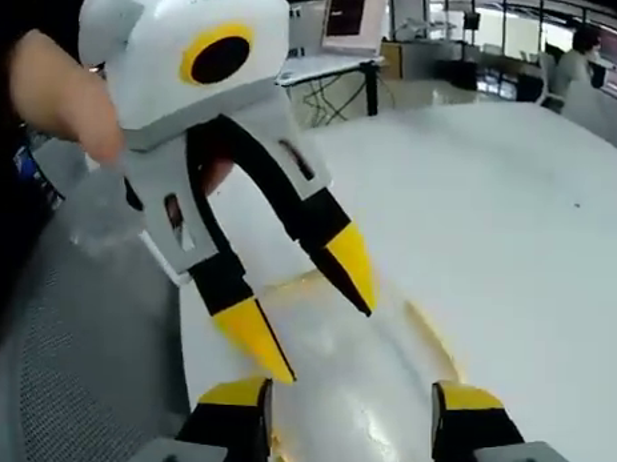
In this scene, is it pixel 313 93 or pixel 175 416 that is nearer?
pixel 175 416

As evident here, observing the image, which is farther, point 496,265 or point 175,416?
point 496,265

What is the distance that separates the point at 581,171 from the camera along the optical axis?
0.378 m

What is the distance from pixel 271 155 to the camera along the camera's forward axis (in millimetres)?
135

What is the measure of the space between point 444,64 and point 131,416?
536.9 cm

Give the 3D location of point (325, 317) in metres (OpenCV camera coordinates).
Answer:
(0.015, 0.080, 0.255)

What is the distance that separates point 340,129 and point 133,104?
0.589 meters

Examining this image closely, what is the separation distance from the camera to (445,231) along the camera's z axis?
12.28 inches

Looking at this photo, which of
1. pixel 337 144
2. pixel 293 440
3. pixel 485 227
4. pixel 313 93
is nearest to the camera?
pixel 293 440

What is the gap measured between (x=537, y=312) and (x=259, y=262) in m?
0.311

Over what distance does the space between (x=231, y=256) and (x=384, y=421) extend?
166 millimetres

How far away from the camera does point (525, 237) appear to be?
0.278 m

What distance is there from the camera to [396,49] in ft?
12.912

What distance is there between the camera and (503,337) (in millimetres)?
195

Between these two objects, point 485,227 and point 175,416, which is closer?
point 175,416

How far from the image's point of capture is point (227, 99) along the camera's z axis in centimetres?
11.2

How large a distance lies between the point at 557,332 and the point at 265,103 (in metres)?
0.307

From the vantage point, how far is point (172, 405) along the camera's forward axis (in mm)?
217

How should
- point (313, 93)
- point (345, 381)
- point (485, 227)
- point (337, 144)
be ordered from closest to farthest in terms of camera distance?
point (345, 381)
point (485, 227)
point (337, 144)
point (313, 93)

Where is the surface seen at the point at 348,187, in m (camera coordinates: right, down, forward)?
(0.059, -0.067, 0.420)

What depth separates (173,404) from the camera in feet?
0.722

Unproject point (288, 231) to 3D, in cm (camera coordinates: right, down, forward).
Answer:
(-1.1, 0.0, 15.5)

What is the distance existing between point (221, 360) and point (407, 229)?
0.828 feet
